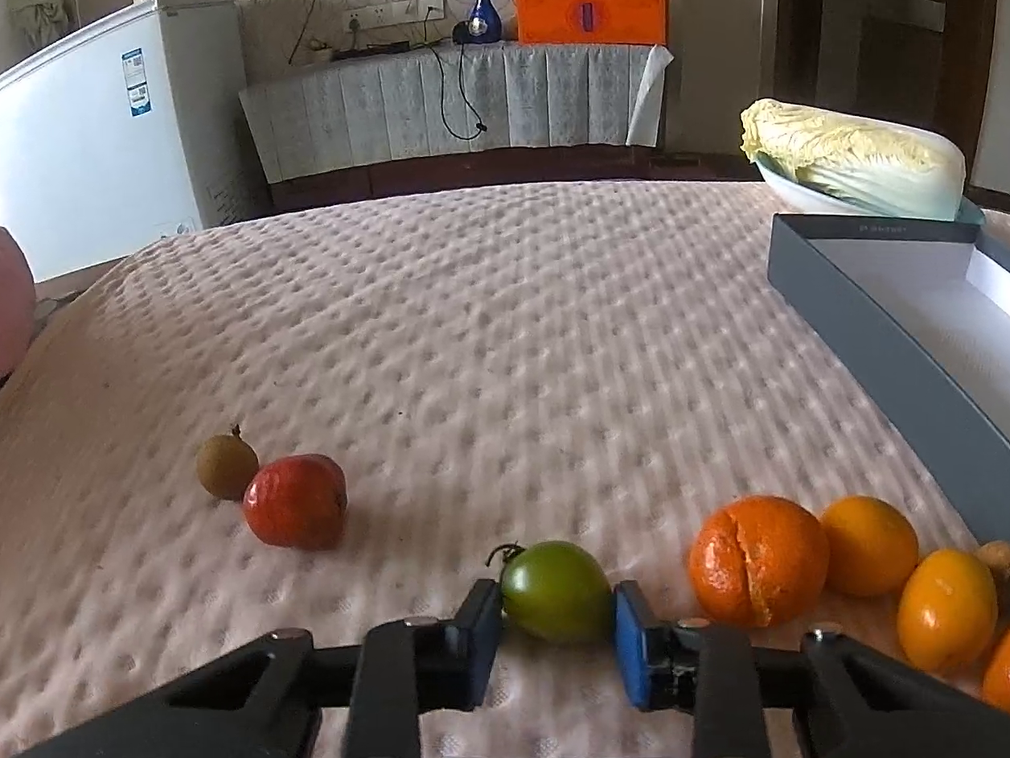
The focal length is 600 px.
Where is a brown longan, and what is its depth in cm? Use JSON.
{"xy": [226, 467], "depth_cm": 20.2}
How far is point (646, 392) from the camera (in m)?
0.252
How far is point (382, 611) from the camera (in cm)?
17.5
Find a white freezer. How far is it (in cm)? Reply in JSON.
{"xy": [101, 144], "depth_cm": 114.6}
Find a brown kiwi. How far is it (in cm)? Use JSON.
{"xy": [1003, 564], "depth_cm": 14.8}
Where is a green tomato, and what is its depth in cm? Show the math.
Location: (556, 603)
Opposite edges: (546, 542), (554, 644)
Size in pixels = sqrt((554 - 546)^2 + (644 - 542)^2) = 102 px
Real size: about 2.7 cm
Distance from the camera = focal length * real size / size in pixels = 600 * 2.7 / 102 = 15.9 cm
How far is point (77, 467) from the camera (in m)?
0.223
